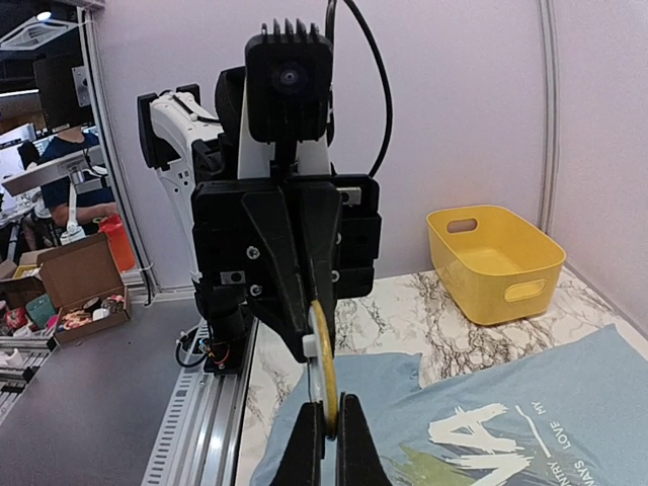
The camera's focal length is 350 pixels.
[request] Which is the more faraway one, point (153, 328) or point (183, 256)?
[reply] point (183, 256)
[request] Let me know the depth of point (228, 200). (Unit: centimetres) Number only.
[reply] 17
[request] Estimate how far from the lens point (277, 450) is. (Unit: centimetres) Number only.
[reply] 39
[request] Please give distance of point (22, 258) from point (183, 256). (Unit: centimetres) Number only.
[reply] 284
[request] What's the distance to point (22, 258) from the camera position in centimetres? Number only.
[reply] 239
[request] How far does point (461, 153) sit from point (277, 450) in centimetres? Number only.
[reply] 69
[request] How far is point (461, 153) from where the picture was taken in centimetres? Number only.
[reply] 73
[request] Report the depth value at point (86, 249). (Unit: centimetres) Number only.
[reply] 74
